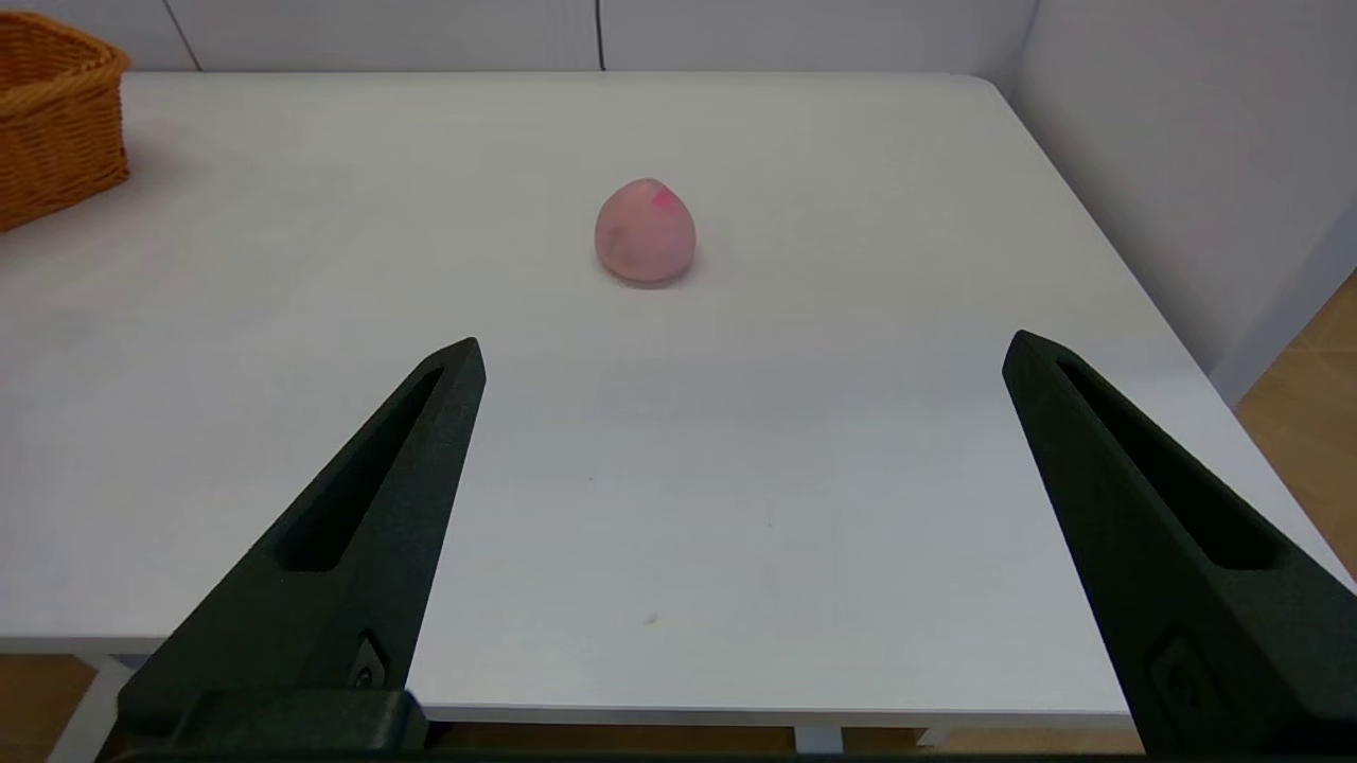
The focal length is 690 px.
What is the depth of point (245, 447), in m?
0.319
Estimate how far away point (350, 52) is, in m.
0.642
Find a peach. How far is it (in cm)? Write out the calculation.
Location: (645, 231)
Edge pixels: (645, 178), (645, 288)
Size in the image = 288 - 178 = 110 px
True size ~ 6.6 cm
Depth = focal length * true size / size in the image = 690 * 6.6 / 110 = 41.4 cm
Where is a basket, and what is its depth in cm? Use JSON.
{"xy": [54, 118], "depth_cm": 44.9}
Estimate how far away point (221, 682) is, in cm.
6.3
